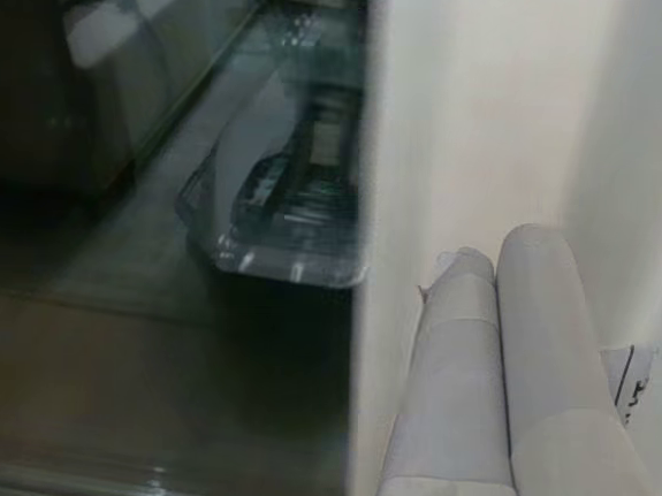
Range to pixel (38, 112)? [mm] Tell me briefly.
The range from the camera to pixel (38, 112) is 776 mm.
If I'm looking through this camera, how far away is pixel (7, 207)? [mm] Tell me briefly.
The camera sees pixel (7, 207) at a depth of 864 mm.
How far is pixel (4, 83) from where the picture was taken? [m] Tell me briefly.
Relative to the camera, pixel (4, 83) sits at a depth of 0.760 m.
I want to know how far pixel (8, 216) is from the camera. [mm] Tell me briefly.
Pixel (8, 216) lies at roughly 872 mm from the camera.
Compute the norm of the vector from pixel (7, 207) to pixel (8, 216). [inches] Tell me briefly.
In the real scene, pixel (7, 207) and pixel (8, 216) are separated by 0.5 in, point to point.
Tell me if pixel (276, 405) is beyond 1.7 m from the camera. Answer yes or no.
No.
